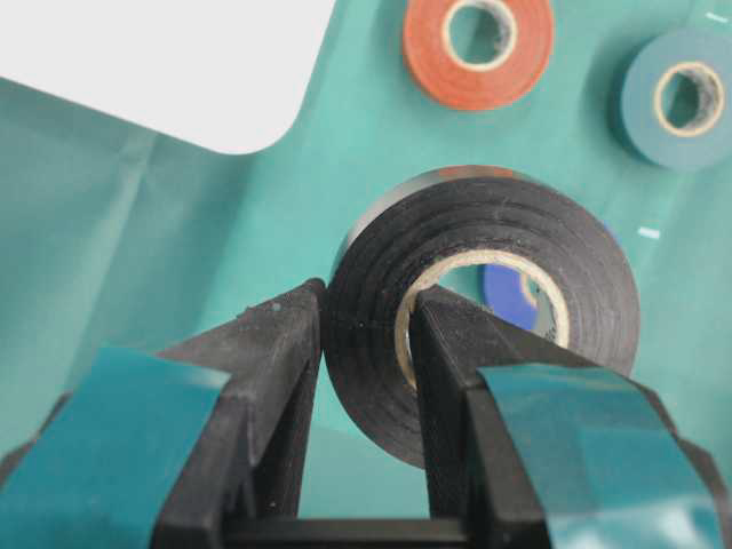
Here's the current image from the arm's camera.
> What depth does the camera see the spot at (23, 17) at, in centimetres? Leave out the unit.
36.0
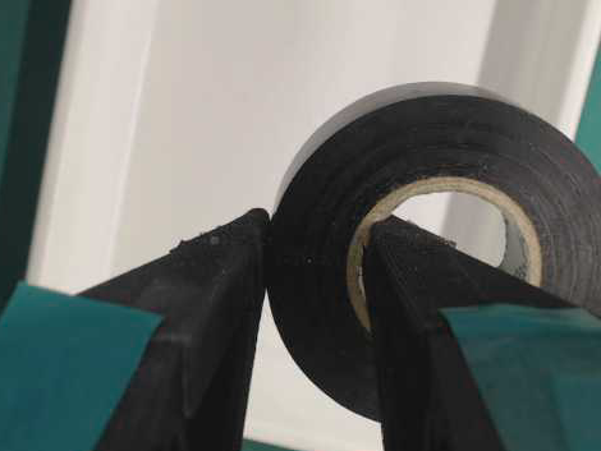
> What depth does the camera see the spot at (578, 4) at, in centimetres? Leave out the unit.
35.1
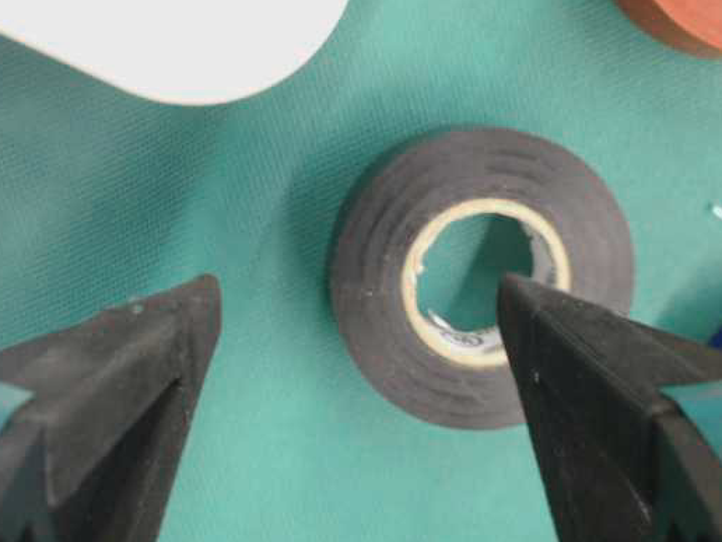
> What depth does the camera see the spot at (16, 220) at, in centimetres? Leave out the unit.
20.2
